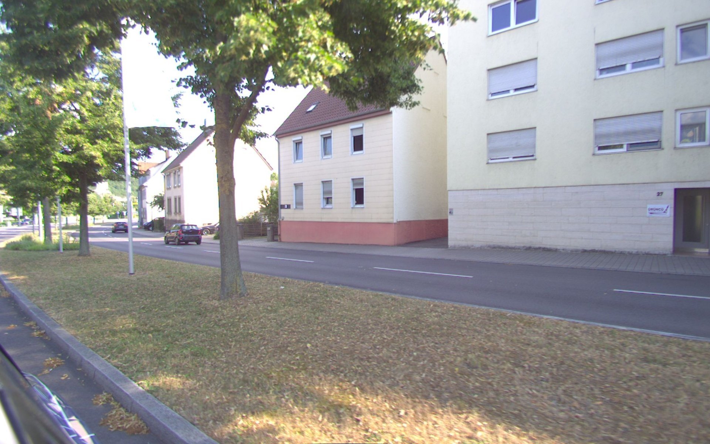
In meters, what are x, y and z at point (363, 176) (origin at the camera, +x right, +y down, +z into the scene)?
(0.75, -2.32, 20.02)

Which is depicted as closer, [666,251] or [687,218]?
[666,251]

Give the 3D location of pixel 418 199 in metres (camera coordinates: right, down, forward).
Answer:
(3.86, -1.13, 20.57)

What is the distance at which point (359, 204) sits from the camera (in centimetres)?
2301

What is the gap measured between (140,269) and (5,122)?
23.2ft

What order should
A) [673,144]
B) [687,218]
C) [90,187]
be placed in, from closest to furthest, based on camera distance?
[673,144] → [687,218] → [90,187]

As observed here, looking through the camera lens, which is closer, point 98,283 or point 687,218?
point 98,283

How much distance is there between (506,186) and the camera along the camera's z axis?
50.3 ft

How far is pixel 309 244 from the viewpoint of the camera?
75.0 ft

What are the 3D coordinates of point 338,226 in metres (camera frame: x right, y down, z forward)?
(-0.64, 0.32, 21.27)

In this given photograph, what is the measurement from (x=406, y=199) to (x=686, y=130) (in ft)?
36.6

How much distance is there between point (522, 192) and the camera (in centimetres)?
1493

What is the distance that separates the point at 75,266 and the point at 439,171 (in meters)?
18.3

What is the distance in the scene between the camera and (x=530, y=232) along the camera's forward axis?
14.8m

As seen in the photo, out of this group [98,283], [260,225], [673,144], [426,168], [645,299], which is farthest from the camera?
[260,225]

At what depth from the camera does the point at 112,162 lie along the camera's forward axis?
13013mm

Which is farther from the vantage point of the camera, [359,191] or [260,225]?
[260,225]

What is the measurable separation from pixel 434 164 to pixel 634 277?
1371 cm

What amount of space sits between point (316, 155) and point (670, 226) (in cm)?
1668

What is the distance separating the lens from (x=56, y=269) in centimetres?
1129

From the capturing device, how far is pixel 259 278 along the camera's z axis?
29.0 ft

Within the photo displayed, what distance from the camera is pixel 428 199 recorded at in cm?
2143

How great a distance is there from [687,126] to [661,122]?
700 millimetres
